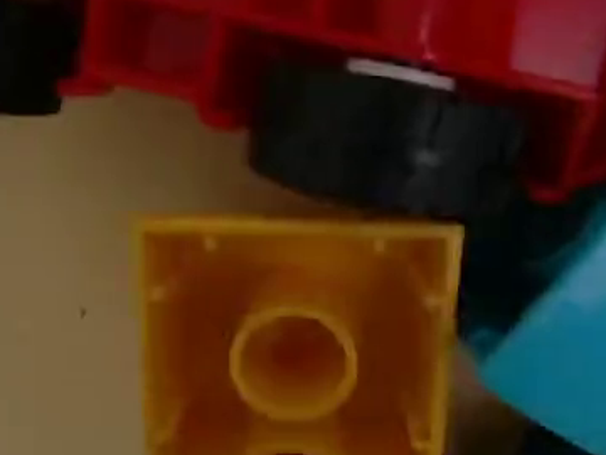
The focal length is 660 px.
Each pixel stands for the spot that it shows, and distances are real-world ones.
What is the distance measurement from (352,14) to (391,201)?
0.072 ft

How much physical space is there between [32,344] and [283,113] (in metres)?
0.063

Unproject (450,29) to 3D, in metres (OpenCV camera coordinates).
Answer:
(0.014, -0.018, 0.063)

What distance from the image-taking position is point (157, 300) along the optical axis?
0.222ft

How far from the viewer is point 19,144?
0.095 m

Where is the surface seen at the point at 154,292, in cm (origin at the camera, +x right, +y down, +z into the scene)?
(-1.5, 0.7, 6.8)

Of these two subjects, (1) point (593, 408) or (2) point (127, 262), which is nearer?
(1) point (593, 408)

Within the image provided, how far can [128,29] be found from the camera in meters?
0.068

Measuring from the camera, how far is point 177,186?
0.094 meters

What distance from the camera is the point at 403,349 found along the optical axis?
0.239ft

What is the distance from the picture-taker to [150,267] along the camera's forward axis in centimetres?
6.7

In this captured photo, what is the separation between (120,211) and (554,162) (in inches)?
2.37

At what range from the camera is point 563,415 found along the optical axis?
2.39 inches

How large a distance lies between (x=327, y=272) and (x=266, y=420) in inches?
0.72

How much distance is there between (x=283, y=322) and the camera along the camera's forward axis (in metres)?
0.073

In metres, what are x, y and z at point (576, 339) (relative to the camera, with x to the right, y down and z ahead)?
(0.024, 0.010, 0.059)

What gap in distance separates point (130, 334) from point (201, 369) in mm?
29

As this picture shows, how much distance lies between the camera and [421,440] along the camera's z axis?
68mm

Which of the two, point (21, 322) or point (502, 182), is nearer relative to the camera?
point (502, 182)

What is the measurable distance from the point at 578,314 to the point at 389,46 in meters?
0.029

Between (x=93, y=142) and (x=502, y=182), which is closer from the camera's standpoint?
(x=502, y=182)
